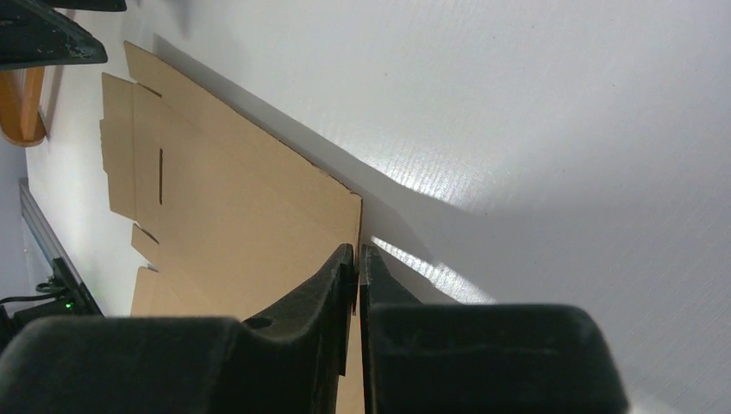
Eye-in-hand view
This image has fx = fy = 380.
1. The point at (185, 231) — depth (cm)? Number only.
29.4
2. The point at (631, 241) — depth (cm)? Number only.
11.8
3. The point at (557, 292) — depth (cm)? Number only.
13.4
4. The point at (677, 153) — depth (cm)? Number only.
10.7
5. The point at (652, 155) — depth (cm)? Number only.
11.1
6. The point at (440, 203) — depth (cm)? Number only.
15.6
